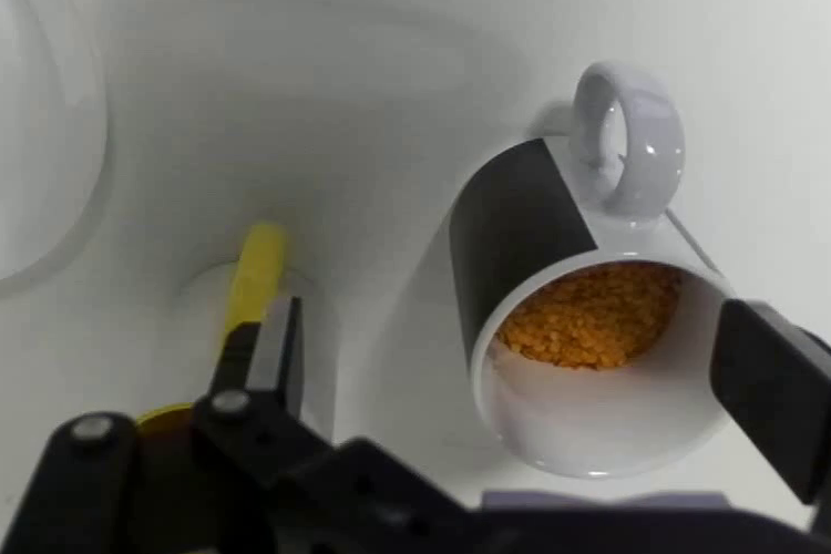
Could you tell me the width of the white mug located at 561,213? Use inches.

Around 3.0 in across.

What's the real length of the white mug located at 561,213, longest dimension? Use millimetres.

Maybe 125 mm.

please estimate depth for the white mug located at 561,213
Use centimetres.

I'd estimate 24.4 cm.

